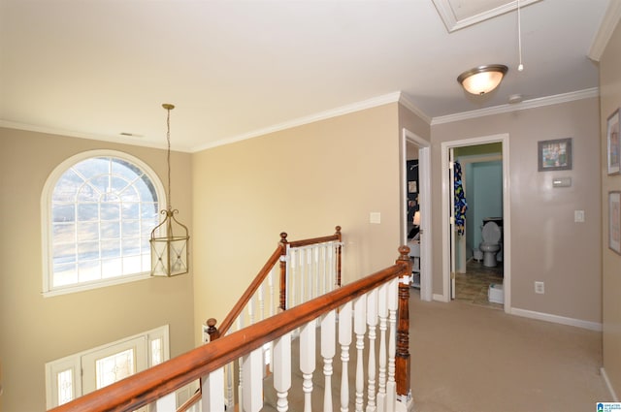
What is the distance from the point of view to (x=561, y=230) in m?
2.96

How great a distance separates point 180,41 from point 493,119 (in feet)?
10.8

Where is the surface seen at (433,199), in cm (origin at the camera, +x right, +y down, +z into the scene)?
(159, -9, 371)

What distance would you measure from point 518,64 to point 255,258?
3.70m

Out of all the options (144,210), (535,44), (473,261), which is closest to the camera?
(535,44)

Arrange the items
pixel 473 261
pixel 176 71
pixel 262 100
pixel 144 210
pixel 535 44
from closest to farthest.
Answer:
pixel 535 44, pixel 176 71, pixel 262 100, pixel 144 210, pixel 473 261

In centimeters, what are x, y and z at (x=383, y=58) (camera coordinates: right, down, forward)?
(56, -114, 221)

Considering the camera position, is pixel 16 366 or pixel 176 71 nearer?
pixel 176 71

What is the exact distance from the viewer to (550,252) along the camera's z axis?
3.02 m

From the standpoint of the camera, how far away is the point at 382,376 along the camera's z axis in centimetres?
152

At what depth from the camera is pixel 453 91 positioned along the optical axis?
2.83m

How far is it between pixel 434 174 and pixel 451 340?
1997mm

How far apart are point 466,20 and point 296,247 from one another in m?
2.13

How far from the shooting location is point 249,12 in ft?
5.54

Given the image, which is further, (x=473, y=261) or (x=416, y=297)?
(x=473, y=261)

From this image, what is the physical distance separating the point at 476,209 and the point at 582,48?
4905 millimetres

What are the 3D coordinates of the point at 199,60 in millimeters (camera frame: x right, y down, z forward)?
(-863, -1131, 2223)

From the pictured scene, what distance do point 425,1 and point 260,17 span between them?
0.96 metres

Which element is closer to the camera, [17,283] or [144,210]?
[17,283]

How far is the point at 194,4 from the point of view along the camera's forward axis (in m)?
1.62

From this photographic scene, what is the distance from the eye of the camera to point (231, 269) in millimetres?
4641

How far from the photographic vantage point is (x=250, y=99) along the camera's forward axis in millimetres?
2994

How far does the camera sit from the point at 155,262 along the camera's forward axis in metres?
3.45
